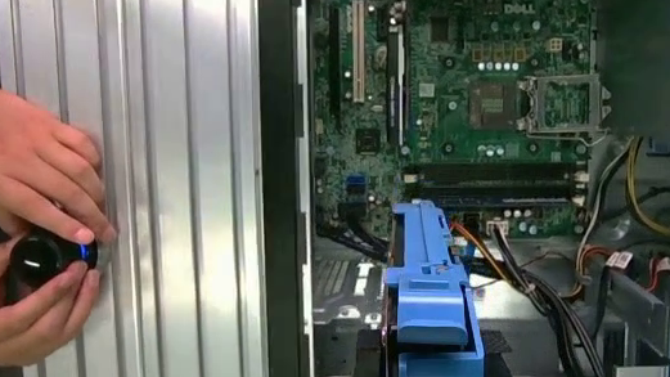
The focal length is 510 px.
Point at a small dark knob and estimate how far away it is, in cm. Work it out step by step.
Location: (41, 255)
Endpoints: (43, 230), (59, 273)
Span in the image = √((59 - 43)² + (273 - 230)²) = 46 px
True span ≈ 4.0 cm
Distance from the camera = focal length × true span / span in the image = 510 × 4.0 / 46 = 44.3 cm
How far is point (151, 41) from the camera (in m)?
0.466
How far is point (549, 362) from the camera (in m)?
0.486
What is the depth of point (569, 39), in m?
0.444
